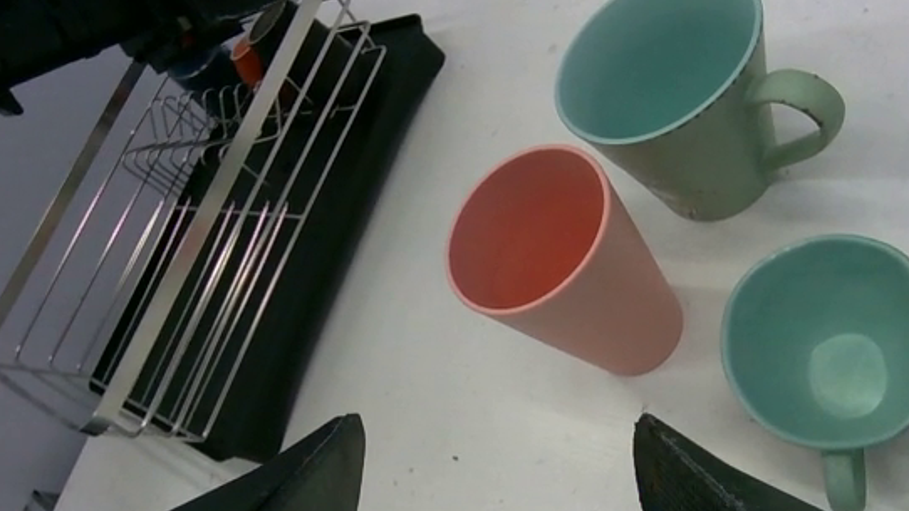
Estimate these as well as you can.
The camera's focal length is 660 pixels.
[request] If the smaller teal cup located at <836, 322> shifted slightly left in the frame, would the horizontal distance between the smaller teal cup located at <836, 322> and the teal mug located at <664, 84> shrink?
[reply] yes
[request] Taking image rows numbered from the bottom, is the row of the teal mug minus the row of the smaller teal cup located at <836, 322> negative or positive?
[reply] positive
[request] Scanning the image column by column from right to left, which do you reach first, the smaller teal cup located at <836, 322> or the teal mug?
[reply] the smaller teal cup
